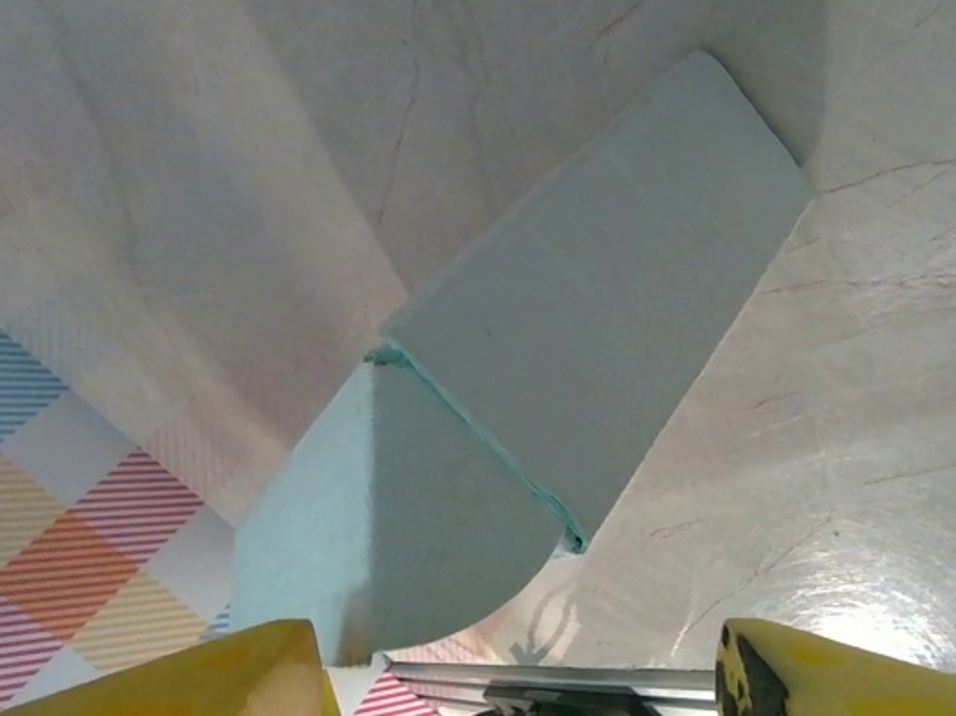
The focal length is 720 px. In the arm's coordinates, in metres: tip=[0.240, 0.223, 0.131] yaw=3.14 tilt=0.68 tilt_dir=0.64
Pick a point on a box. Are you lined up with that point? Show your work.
Box: pixel (569, 358)
Where the gripper would land if it went straight down: (606, 514)
Error right in the picture ~ -0.014 m
Error up in the picture ~ 0.014 m
Picture right, in the arm's axes = (cos(yaw), sin(yaw)) = (cos(3.14), sin(3.14)) = (-1.000, 0.002)
Picture up, in the arm's axes = (-sin(yaw), cos(yaw)) = (-0.002, -1.000)
Move = error right * picture right + error up * picture up = -0.014 * (-1.000, 0.002) + 0.014 * (-0.002, -1.000) = (0.014, -0.014) m
Goal = tip + move = (0.240, 0.223) + (0.014, -0.014) = (0.254, 0.209) m
Distance to move = sqrt(0.014**2 + (-0.014)**2) = 0.01980 m
Lined up (within 0.02 m)? 0.01980 < 0.02, so yes
